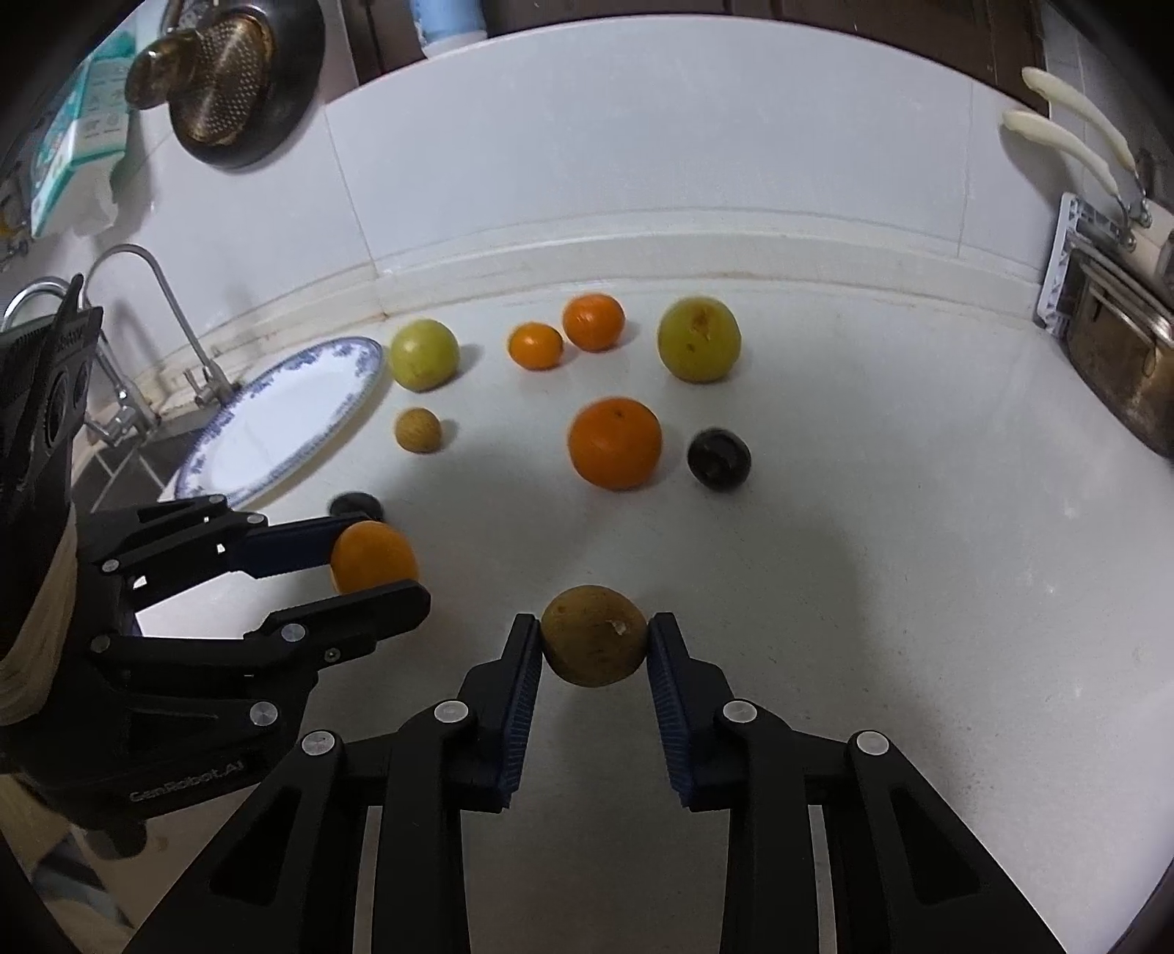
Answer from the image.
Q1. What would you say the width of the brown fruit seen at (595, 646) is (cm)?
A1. 2.6

